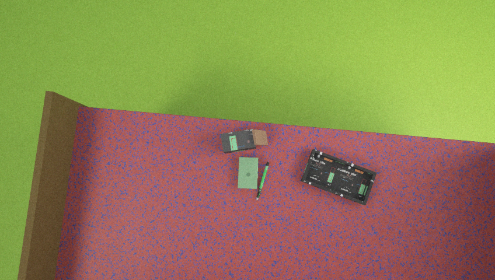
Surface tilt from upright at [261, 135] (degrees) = 24
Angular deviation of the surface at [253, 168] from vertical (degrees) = 90
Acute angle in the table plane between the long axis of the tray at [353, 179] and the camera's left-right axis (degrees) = 21
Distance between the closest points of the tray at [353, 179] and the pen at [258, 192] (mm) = 104
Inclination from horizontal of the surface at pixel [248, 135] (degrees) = 0
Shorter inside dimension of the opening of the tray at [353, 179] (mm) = 84
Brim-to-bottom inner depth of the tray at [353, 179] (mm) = 24
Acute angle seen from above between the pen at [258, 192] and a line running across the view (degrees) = 73
